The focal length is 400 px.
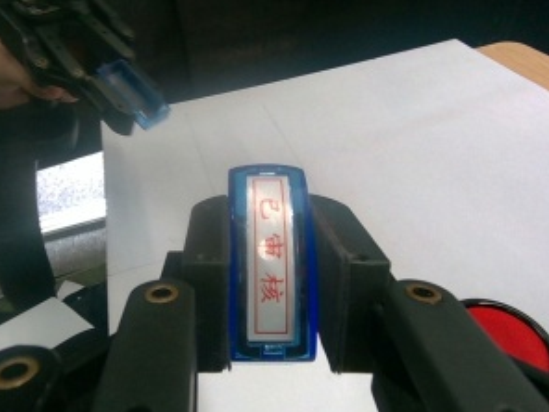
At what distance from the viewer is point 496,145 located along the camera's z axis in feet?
1.367

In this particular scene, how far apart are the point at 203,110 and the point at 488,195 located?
0.322 metres

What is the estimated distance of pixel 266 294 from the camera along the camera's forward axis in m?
0.089

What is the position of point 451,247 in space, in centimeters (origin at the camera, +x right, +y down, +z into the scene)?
(13.8, 3.3, 33.2)

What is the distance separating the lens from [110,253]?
342 millimetres

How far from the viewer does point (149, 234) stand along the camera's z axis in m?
0.355

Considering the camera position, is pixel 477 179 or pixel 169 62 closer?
pixel 477 179

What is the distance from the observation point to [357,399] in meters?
0.251

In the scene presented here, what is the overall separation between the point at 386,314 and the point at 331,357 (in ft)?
0.060

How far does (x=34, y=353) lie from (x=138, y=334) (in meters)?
0.016

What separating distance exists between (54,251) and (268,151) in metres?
1.101

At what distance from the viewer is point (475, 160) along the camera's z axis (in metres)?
0.404

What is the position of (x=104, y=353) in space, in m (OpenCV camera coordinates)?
(-0.029, 0.025, 0.066)

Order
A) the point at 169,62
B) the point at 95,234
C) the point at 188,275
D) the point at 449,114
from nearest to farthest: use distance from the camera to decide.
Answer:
the point at 188,275, the point at 449,114, the point at 169,62, the point at 95,234

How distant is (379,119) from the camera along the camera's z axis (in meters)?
0.460

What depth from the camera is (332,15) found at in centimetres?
121.5

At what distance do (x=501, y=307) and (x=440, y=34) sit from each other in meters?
1.224

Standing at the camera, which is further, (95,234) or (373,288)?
(95,234)

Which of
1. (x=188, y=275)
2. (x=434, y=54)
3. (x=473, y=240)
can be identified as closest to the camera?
(x=188, y=275)

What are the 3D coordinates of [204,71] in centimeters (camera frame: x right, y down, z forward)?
(-21.9, -42.0, 124.4)

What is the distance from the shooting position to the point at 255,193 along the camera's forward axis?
0.097 meters

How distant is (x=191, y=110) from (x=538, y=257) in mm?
383

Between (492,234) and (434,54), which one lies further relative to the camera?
(434,54)
